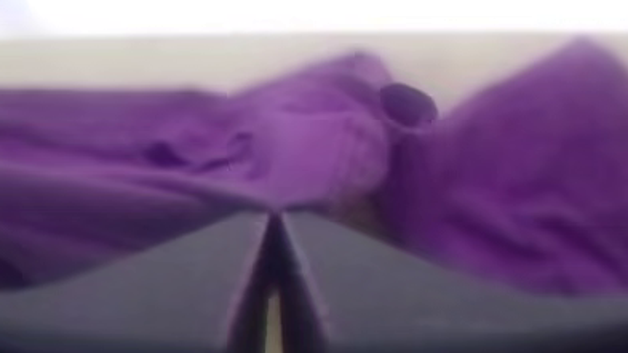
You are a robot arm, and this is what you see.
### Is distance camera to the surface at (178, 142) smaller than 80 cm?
yep

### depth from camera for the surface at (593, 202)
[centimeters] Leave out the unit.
32.0

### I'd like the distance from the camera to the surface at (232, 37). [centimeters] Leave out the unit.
52.5

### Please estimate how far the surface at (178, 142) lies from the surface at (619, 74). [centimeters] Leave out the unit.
36.1

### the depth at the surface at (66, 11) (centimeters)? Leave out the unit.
75.8

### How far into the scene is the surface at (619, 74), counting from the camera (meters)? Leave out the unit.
0.347

